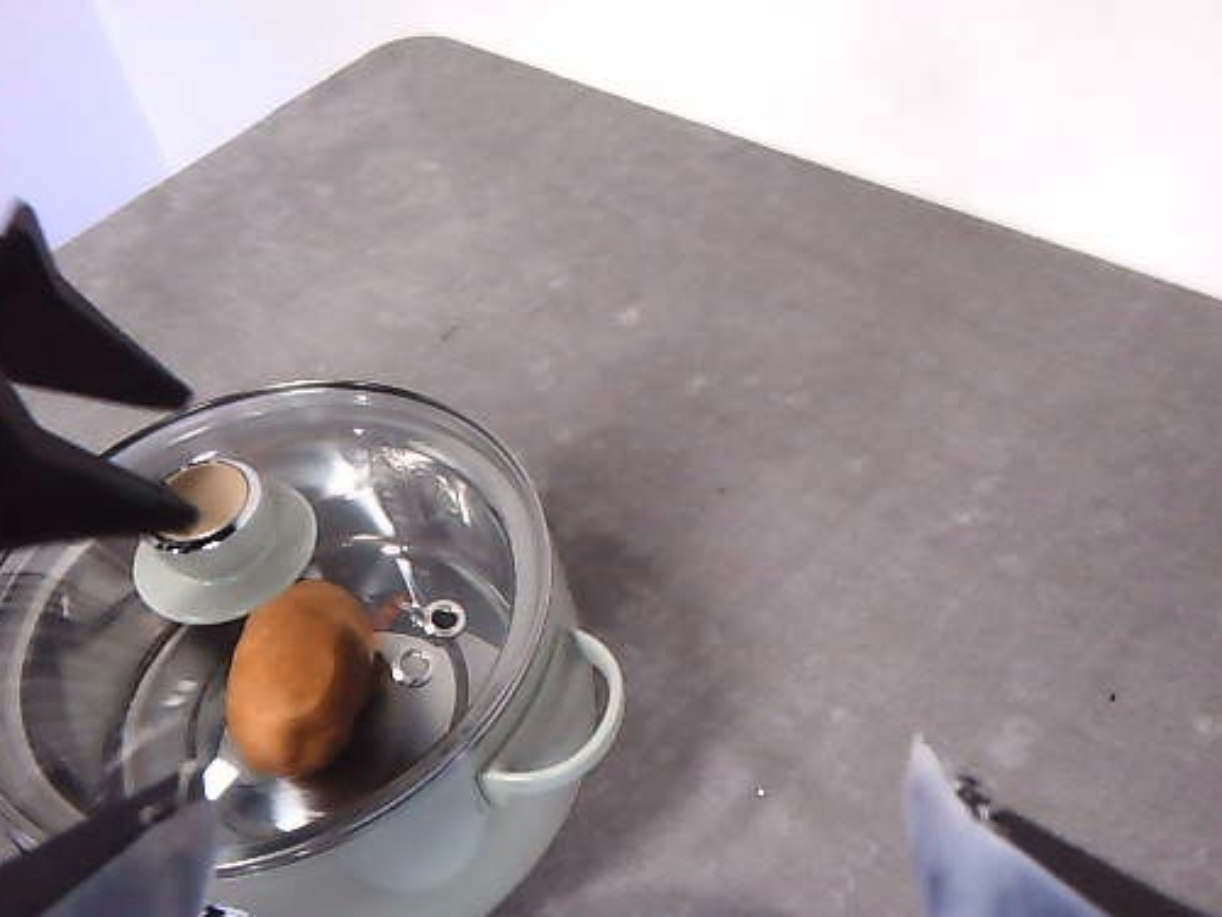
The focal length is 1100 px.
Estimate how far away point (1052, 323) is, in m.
0.660
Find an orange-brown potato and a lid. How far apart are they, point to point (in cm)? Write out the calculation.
Orange-brown potato: at (301, 676), depth ≈ 45.9 cm
Lid: at (91, 696), depth ≈ 49.0 cm
Offset in the image plane ≈ 10.1 cm
Depth offset = 49.0 - 45.9 = 3.1 cm
Distance = sqrt(offset in the image plane^2 + depth offset^2) = sqrt(10.1^2 + 3.1^2) = 10.6 cm
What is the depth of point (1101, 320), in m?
0.656
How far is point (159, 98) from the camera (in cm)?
141.0
